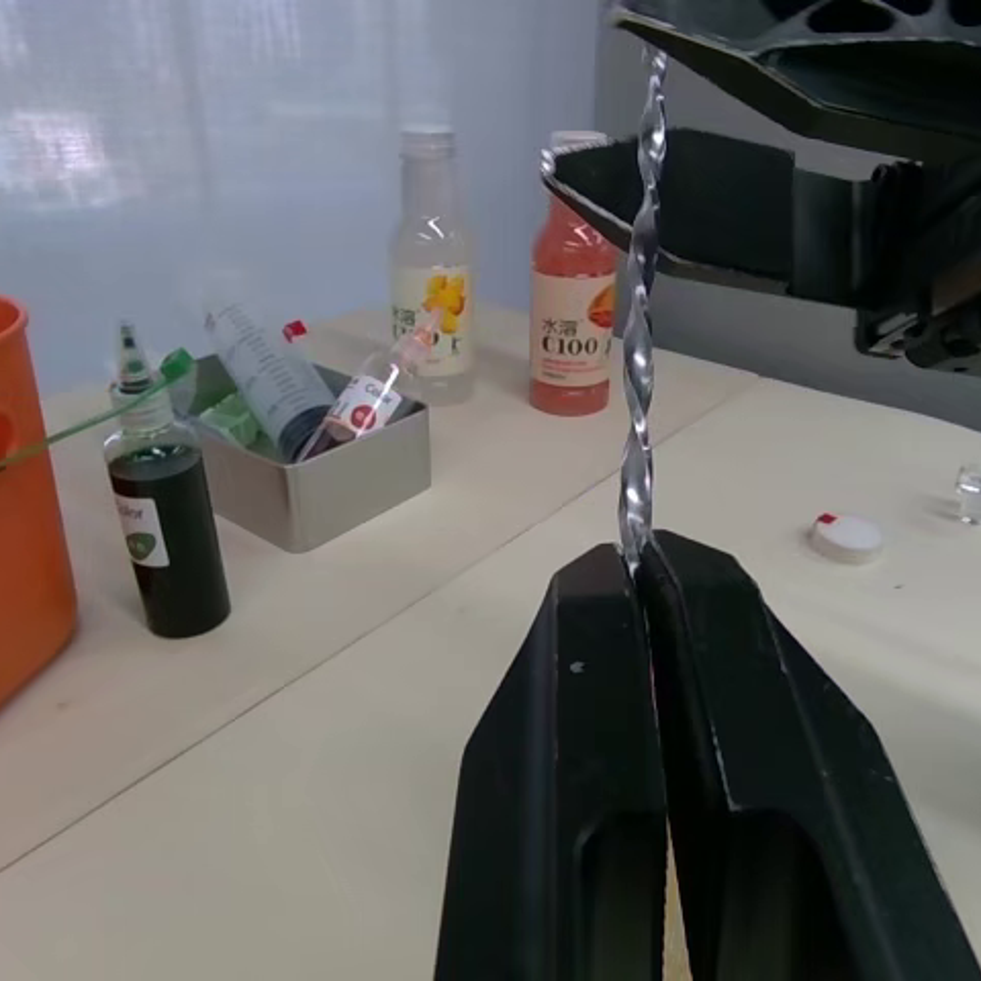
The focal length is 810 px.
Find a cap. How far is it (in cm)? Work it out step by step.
Pixel: (847, 538)
Opposite edges: (810, 535), (881, 542)
Size in pixels = sqrt((881 - 810)^2 + (542 - 535)^2) = 71 px
Real size ≈ 3.9 cm
Depth = focal length * real size / size in pixels = 810 * 3.9 / 71 = 44.5 cm
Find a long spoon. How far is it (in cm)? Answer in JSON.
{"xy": [640, 307], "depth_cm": 11.1}
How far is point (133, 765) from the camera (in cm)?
31.1
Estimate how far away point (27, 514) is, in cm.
32.1
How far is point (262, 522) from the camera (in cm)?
43.9
